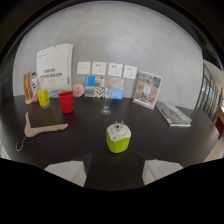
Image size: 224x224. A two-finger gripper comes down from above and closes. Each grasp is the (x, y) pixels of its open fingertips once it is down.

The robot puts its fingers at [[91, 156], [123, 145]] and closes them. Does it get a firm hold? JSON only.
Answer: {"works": false, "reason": "finger_hits_object"}

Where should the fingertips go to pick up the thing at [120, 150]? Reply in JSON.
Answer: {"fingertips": [[104, 138], [132, 136]]}

